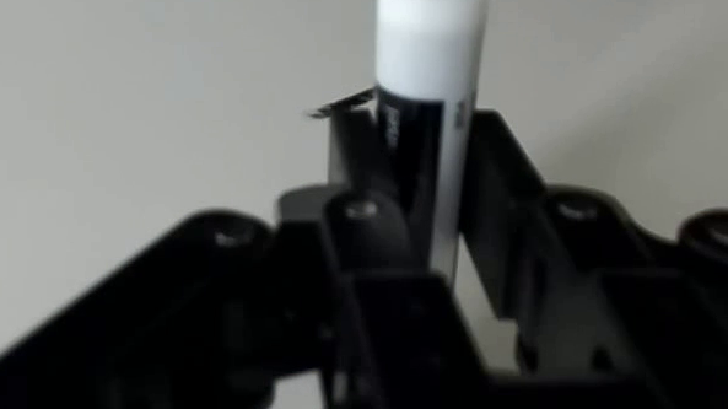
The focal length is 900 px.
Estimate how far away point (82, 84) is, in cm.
27.3
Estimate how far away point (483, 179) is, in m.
0.149
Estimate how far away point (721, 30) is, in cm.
33.2
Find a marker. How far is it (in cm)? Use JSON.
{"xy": [431, 11], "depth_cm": 14.4}
